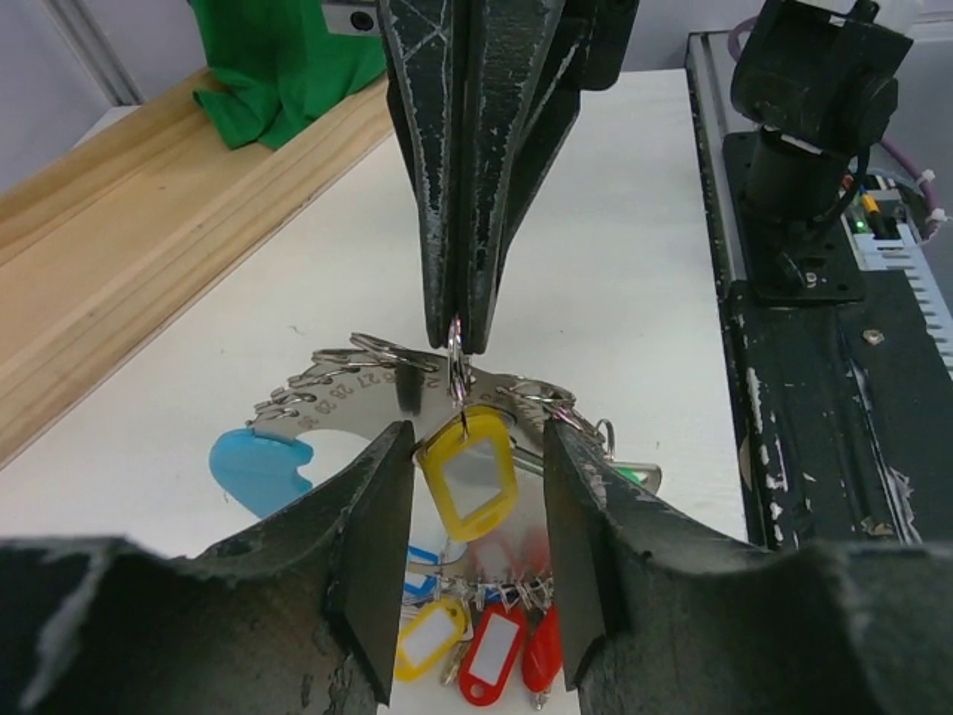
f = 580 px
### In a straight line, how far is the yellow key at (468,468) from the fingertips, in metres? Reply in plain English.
About 0.012 m.

